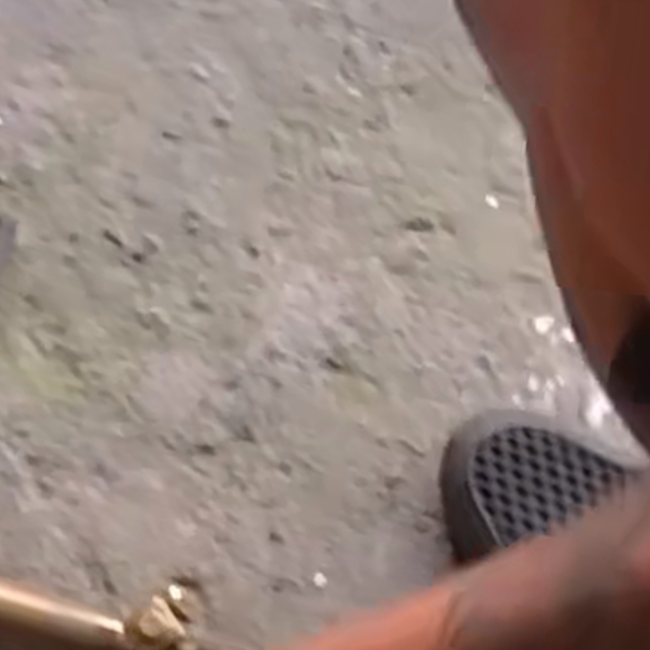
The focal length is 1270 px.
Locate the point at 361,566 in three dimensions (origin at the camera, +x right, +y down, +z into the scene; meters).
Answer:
(0.017, 0.122, 0.662)

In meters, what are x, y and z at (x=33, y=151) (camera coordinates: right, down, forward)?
(-0.175, -0.104, 0.740)

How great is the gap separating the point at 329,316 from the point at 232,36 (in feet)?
0.65

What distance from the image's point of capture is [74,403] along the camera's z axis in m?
0.68

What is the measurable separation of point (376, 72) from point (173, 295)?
0.638ft

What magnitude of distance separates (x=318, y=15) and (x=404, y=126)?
9.4 centimetres

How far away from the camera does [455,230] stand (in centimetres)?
74.4

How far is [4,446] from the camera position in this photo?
664mm

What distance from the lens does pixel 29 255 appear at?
709 millimetres

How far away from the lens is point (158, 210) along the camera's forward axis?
28.79 inches

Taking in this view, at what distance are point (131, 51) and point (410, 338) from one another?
0.821 feet

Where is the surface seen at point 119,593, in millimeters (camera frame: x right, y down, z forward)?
(-104, 136, 644)

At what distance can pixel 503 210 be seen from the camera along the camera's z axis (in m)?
0.75

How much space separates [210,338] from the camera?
0.70 m

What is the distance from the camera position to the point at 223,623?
0.64m

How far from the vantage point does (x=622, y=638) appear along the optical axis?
32.4cm
